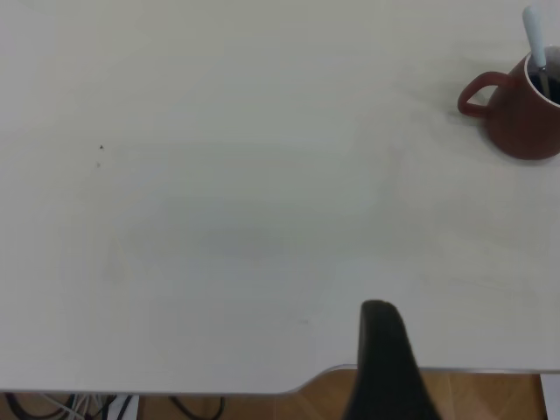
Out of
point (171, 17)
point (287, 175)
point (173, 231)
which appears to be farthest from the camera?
point (171, 17)

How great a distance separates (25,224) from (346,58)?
14.88 inches

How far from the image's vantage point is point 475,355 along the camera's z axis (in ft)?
1.56

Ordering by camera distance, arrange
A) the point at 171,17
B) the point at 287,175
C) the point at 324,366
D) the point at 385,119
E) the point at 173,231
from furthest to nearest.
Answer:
the point at 171,17, the point at 385,119, the point at 287,175, the point at 173,231, the point at 324,366

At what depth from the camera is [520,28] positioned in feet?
2.14

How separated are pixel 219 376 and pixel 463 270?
0.24 meters

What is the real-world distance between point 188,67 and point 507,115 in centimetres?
33.6

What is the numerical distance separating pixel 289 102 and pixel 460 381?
1.20 metres

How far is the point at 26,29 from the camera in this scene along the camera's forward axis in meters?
0.59

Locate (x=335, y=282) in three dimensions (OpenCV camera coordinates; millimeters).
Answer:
(46, 61, 493)

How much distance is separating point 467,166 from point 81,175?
0.39 m

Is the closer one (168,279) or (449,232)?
(168,279)

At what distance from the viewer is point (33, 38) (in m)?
0.59

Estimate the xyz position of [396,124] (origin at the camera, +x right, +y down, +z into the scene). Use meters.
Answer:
(0.119, -0.099, 0.576)

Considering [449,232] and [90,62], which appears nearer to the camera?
[449,232]

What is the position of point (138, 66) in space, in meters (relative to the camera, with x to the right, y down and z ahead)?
(-0.159, -0.163, 0.583)

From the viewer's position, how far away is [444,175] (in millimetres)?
553

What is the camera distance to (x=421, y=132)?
0.57m

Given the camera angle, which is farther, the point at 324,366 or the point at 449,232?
the point at 449,232

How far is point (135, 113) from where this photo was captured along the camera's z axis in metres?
0.56

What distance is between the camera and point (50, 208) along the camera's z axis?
1.648 ft

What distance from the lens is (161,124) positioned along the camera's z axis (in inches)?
21.74

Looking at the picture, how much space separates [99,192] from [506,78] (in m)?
0.40
